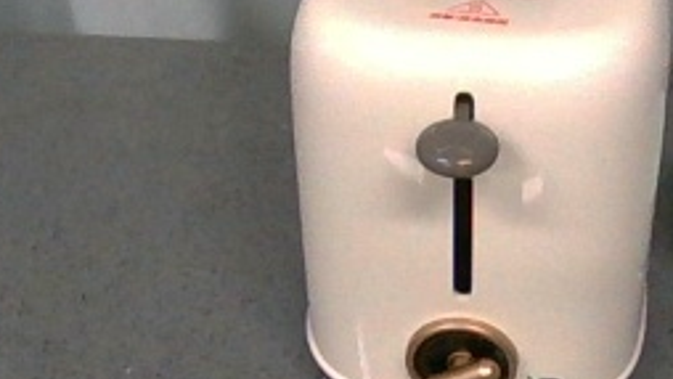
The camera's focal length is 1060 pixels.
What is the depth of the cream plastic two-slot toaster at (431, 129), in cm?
34.5
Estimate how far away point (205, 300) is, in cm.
46.6
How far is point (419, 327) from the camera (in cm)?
36.4
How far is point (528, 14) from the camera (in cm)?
32.6
